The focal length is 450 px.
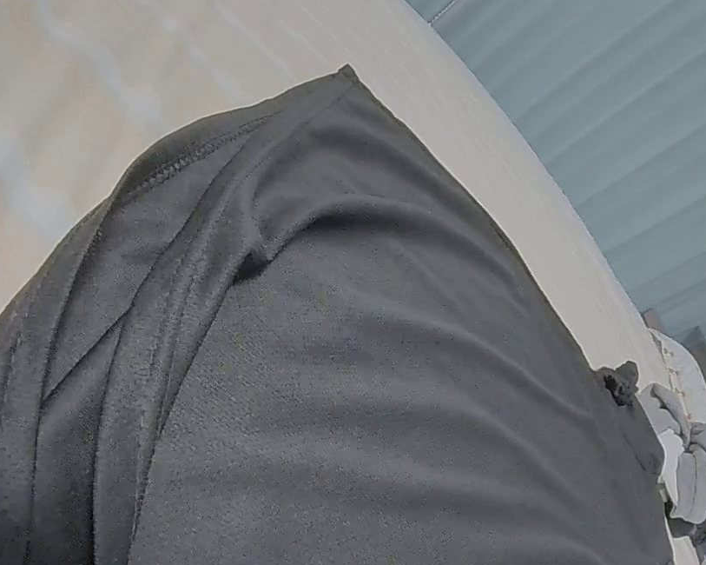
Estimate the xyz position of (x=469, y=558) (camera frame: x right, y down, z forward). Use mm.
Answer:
(55, 118, 171)

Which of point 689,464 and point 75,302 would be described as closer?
point 75,302

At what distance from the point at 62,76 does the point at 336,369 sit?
6.55 inches

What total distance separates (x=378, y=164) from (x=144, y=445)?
0.823ft

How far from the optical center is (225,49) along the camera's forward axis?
272 millimetres

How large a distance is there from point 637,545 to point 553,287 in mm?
297

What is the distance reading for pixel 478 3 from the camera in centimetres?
140.4

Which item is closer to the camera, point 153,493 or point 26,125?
point 153,493

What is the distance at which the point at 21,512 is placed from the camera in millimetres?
76

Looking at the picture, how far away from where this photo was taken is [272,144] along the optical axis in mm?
226

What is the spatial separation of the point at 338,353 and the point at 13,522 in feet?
0.423

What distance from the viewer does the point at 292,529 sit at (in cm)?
12.3

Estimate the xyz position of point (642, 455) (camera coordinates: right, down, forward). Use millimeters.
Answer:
(344, 181, 454)

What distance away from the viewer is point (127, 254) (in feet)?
0.444

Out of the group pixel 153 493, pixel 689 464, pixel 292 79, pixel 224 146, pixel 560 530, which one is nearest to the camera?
pixel 153 493

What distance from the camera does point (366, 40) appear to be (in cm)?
54.3

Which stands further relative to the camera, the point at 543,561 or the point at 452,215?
the point at 452,215

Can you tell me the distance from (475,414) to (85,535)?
193 millimetres

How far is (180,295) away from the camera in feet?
0.447

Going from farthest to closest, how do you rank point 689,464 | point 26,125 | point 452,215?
point 689,464 > point 452,215 > point 26,125

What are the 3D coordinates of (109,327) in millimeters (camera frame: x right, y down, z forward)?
(-69, 10, 118)

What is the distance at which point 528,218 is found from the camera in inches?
24.34

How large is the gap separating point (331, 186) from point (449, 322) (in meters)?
0.098
